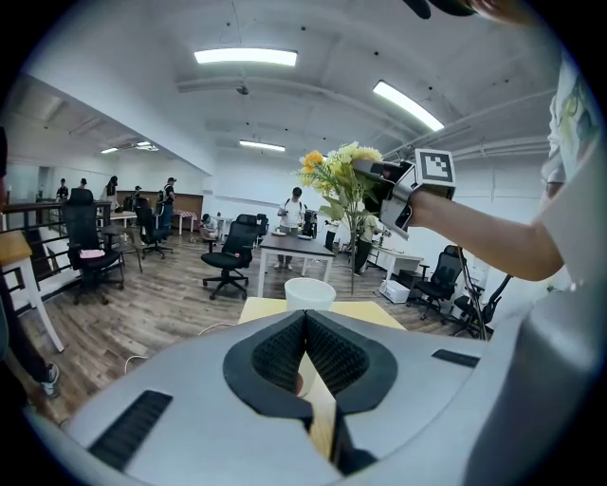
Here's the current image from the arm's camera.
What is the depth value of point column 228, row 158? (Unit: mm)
That's 4906 mm.
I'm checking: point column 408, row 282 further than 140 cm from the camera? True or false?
True.
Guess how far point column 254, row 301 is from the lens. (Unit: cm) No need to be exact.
About 58 cm.
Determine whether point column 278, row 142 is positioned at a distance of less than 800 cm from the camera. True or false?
True.
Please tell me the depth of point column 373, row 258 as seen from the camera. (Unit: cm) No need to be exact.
Close to 469 cm.
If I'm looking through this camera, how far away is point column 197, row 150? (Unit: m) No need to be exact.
It's 3.36 m away.
